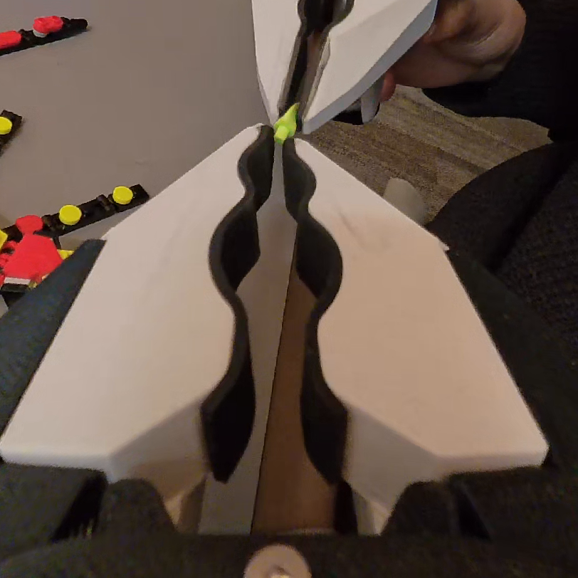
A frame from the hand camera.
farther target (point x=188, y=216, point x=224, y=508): point x=224, y=508
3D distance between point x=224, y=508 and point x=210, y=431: 13.0 centimeters
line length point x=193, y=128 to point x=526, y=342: 24.0 centimeters
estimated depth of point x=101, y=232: 22.9 centimeters
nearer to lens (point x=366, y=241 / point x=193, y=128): point x=366, y=241
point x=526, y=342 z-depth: 8.1 centimeters
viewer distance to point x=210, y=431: 7.4 centimeters
